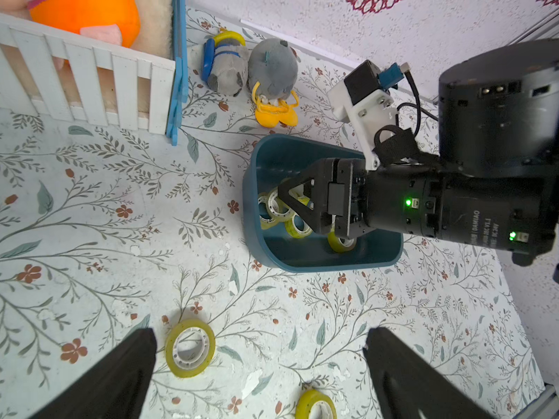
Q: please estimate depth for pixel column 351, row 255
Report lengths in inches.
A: 15.5 inches.
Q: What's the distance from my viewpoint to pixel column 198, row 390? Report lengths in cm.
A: 24.3 centimetres.
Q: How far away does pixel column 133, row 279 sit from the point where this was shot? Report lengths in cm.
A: 24.3 centimetres.
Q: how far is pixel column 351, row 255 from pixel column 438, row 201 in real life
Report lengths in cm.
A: 21.6 centimetres.
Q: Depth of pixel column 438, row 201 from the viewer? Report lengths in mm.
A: 191 millimetres.
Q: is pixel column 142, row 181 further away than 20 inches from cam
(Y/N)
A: N.
